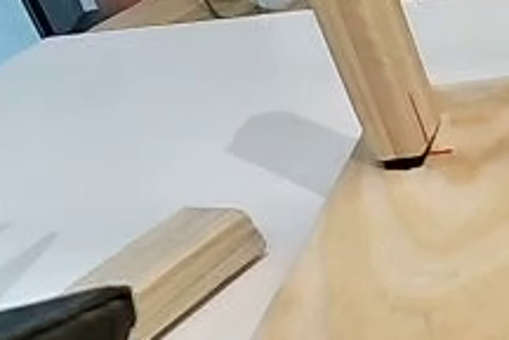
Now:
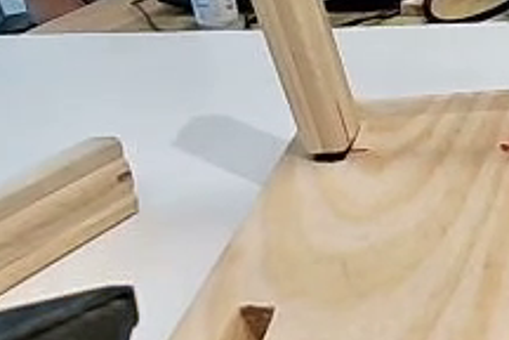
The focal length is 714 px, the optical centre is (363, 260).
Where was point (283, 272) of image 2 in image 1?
[349, 330]
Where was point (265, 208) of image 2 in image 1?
[327, 236]
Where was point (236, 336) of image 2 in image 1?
out of view
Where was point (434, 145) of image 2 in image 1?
out of view
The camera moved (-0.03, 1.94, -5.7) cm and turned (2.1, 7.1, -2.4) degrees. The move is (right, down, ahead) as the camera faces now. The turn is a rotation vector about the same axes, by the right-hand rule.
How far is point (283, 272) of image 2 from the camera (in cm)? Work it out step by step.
Same point in image 1: (349, 330)
Lens distortion: small
With the camera's turn undone = (349, 330) rotated by (-2.1, -7.1, 2.4) degrees = (256, 355)
Disparity in y = 355 - 272 = 83 px
Pixels from centre = 355 - 260 = 95 px
Depth = (focal length · move down - pixels from centre · move ahead) / disparity = (714 · 1.94 - 95 · (-5.7)) / 83 = (1385.16 - (-541.5)) / 83 = 1926.66 / 83 = 23.2 cm
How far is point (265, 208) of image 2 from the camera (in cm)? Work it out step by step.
Same point in image 1: (327, 236)
Lens distortion: small
With the camera's turn undone = (327, 236) rotated by (-2.1, -7.1, 2.4) degrees = (238, 259)
Disparity in y = 259 - 208 = 51 px
Pixels from centre = 259 - 260 = -1 px
Depth = (focal length · move down - pixels from centre · move ahead) / disparity = (714 · 1.94 - (-1) · (-5.7)) / 51 = (1385.16 - 5.7) / 51 = 1379.46 / 51 = 27.0 cm
